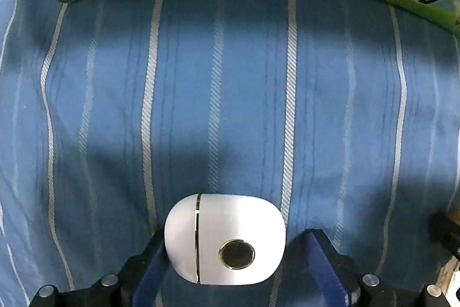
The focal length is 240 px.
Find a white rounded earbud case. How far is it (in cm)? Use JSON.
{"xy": [218, 238], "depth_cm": 8.7}
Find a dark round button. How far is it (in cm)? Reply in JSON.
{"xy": [235, 253], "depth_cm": 9.0}
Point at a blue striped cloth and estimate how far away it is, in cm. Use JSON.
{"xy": [325, 103], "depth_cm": 8.6}
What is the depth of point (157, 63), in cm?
8.3
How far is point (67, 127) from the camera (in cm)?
8.6
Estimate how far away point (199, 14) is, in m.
0.08
